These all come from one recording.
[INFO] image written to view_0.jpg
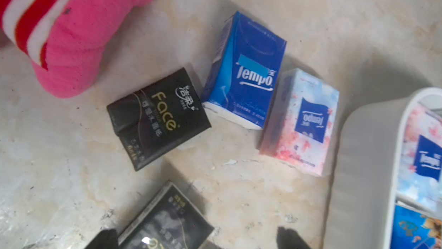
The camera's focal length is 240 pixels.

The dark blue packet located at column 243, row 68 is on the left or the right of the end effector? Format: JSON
{"value": "right"}
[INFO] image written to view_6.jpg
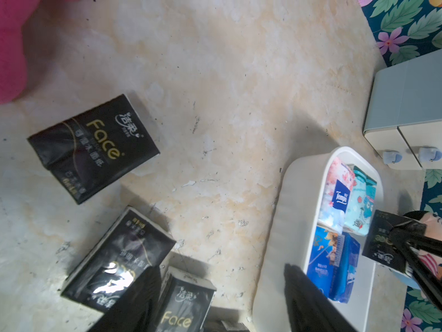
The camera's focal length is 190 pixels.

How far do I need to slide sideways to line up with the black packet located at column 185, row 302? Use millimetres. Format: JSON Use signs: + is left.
{"left_mm": 34}
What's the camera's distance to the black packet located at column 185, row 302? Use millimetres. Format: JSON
{"value_mm": 157}
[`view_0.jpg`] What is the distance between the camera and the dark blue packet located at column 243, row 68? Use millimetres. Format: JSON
{"value_mm": 183}
